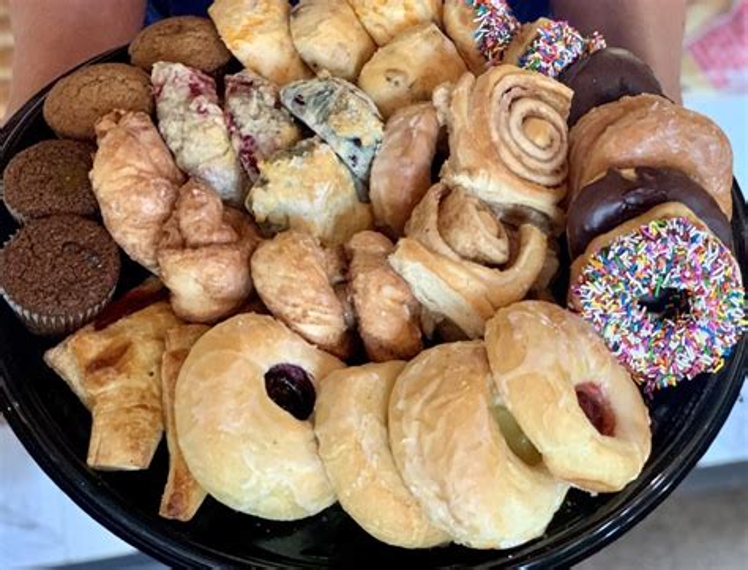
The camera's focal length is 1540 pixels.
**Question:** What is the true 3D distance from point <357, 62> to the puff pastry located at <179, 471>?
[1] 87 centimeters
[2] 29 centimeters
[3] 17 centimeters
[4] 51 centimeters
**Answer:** 2

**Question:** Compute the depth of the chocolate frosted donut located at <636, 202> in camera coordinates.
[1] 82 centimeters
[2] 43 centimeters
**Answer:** 1

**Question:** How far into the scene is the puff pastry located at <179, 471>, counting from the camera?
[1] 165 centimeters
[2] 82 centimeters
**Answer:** 2

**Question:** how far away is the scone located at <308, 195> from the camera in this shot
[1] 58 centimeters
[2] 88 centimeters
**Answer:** 2

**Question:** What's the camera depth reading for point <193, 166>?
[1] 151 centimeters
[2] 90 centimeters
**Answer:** 2

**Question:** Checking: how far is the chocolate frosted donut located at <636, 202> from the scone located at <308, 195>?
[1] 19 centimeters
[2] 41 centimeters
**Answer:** 1

